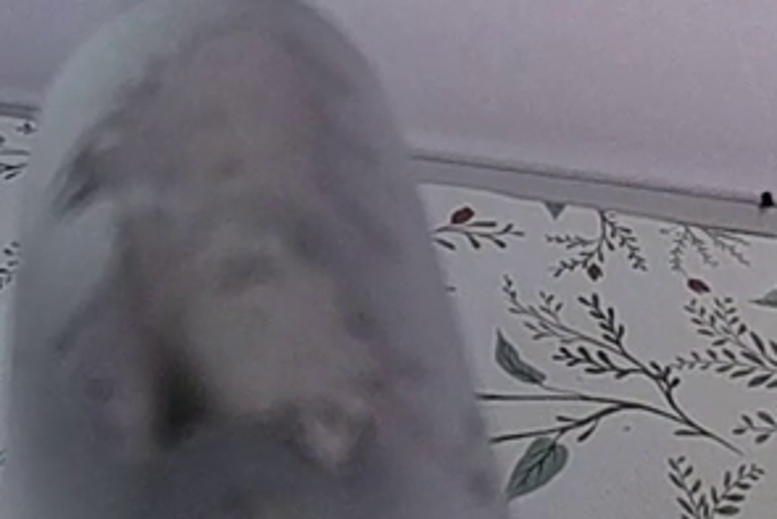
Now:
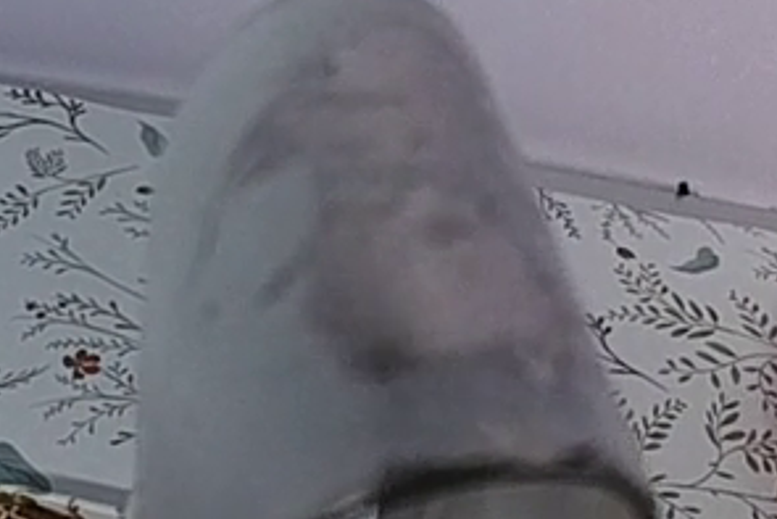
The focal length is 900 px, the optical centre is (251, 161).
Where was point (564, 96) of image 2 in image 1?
[627, 103]
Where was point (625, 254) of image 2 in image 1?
[698, 287]
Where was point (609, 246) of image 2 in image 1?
[679, 278]
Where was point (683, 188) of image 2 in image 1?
[766, 199]
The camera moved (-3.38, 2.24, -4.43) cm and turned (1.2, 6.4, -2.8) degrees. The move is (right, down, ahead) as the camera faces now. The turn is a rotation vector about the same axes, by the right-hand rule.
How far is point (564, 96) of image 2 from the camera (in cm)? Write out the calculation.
Match in image 1: (627, 103)
Lens distortion: too large to triangulate
Depth by eye ≈ 43.2 cm
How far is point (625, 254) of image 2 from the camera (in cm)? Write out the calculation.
Match in image 1: (698, 287)
Lens distortion: too large to triangulate
Depth by eye ≈ 38.7 cm
